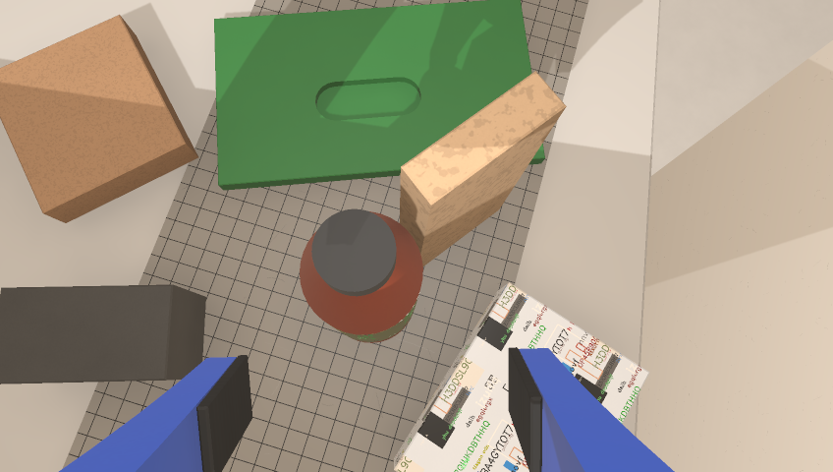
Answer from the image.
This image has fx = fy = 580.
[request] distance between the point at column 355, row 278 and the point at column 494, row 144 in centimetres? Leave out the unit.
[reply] 7
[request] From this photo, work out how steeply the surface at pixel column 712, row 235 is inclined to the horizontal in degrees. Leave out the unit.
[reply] 90
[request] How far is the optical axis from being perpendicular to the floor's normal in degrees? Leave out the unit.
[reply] 77
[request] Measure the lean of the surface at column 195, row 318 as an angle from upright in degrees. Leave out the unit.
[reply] 0
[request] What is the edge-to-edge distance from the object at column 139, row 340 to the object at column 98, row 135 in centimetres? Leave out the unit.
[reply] 5
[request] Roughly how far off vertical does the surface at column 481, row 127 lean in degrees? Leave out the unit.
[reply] 90
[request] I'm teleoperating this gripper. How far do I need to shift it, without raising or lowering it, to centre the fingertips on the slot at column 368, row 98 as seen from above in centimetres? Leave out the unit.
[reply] 17
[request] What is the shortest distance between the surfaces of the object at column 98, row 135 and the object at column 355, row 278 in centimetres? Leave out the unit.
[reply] 11
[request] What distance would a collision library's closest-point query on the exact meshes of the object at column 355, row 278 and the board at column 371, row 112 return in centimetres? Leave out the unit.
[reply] 5
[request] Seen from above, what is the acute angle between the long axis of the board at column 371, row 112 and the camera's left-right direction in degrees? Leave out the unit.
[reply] 6
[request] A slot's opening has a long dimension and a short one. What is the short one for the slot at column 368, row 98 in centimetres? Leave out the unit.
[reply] 3
